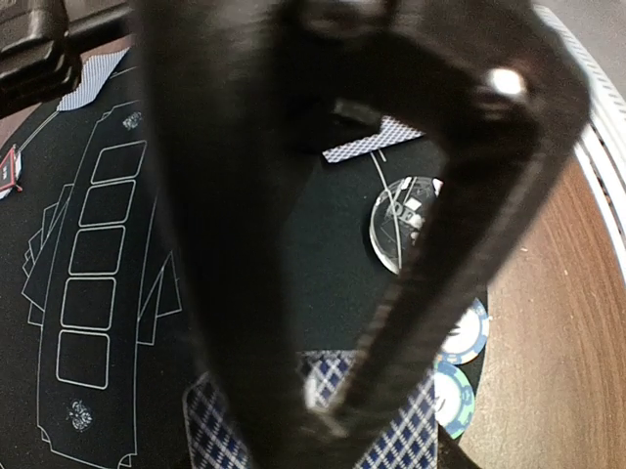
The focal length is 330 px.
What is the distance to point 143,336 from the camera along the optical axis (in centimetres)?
16.2

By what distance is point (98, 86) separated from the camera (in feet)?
0.817

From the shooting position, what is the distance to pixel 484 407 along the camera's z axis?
14.3 cm

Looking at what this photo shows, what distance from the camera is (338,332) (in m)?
0.160

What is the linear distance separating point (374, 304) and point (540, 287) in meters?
0.103

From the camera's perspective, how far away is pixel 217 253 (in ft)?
0.089

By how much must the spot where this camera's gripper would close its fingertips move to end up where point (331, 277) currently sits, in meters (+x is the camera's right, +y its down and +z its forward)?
(0.004, -0.035, 0.078)

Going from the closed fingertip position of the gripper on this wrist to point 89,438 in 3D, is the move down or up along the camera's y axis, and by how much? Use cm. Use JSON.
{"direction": "down", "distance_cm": 6.2}

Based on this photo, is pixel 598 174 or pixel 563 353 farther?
pixel 598 174

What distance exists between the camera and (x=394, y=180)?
192 mm

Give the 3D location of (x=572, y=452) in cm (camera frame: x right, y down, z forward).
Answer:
(14.6, 12.1, 12.6)

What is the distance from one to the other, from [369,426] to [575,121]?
0.055 metres

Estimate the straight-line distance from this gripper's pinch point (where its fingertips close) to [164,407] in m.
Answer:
0.106

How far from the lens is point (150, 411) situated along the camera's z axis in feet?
0.480

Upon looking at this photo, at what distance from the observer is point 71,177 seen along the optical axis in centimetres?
20.9

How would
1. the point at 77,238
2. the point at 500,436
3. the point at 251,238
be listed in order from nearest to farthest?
the point at 251,238, the point at 500,436, the point at 77,238

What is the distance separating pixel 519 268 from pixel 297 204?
0.137 meters

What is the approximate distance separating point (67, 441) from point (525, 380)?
0.274 meters

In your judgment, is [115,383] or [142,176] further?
[142,176]

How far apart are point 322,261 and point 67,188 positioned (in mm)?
212

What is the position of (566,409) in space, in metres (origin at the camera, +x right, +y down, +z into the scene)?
(0.141, 0.095, 0.137)

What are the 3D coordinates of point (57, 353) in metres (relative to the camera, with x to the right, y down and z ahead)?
(-0.171, 0.071, 0.158)

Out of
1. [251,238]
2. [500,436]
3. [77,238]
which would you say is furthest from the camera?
[77,238]

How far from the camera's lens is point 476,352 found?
146 millimetres

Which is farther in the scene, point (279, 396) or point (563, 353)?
point (563, 353)

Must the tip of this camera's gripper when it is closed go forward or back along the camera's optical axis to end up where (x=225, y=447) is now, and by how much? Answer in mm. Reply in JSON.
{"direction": "back", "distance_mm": 38}

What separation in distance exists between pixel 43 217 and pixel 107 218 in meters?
0.075
